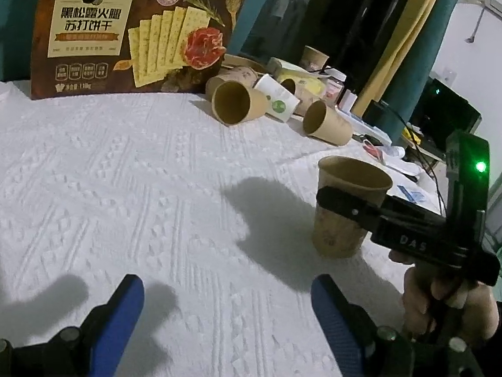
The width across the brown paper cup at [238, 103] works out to 8.4 cm.
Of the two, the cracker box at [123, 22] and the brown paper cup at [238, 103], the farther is the brown paper cup.
